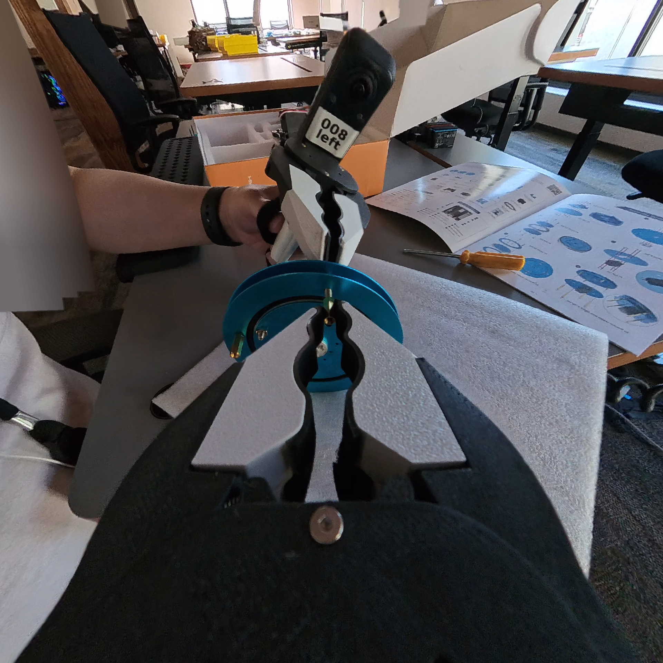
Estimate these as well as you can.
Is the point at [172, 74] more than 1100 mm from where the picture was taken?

yes

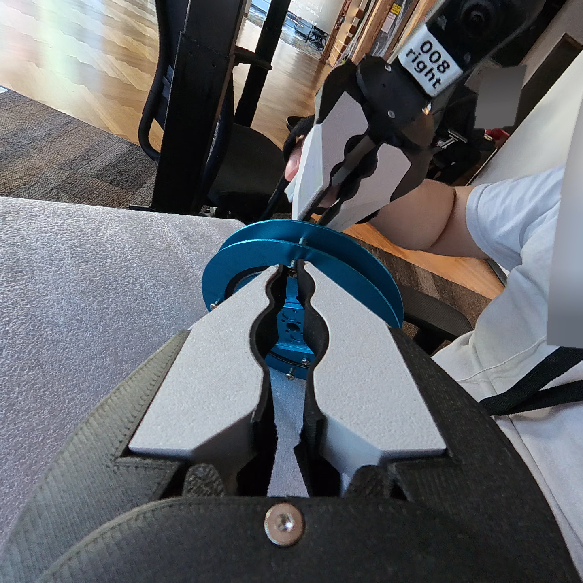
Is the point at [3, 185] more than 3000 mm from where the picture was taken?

no

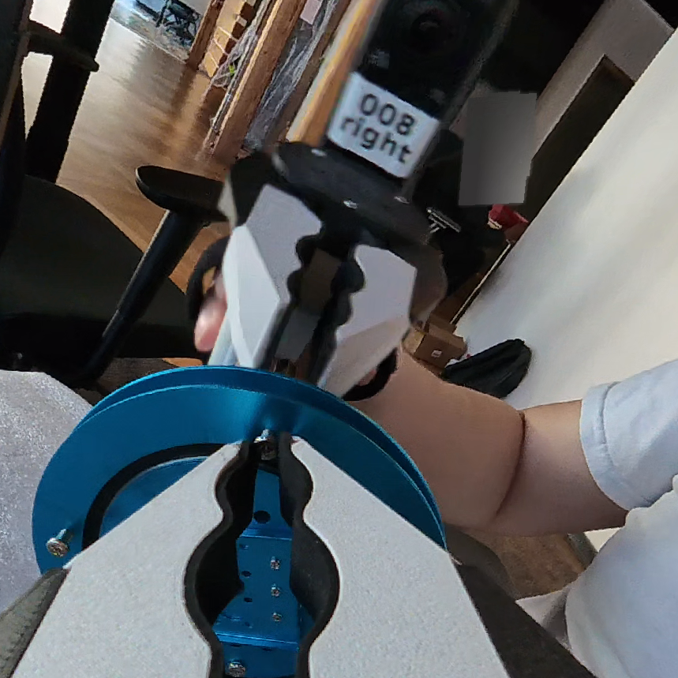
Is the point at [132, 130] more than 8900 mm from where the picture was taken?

no

